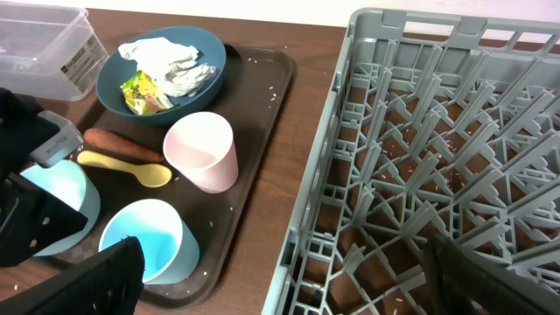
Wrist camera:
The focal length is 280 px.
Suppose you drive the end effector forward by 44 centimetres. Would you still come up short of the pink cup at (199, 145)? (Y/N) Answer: N
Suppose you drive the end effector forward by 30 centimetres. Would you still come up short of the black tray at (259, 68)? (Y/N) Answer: Y
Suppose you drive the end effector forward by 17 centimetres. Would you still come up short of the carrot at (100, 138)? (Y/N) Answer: Y
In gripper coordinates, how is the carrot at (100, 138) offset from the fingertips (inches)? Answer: 10 inches to the left, 3 inches down, 12 inches forward
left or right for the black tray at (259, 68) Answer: left
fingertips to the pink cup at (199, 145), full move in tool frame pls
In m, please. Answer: 0.10 metres to the left, 0.06 metres down, 0.25 metres forward
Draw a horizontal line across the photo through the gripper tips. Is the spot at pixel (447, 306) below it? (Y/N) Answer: Y
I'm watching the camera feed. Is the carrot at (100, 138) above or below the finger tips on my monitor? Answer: above
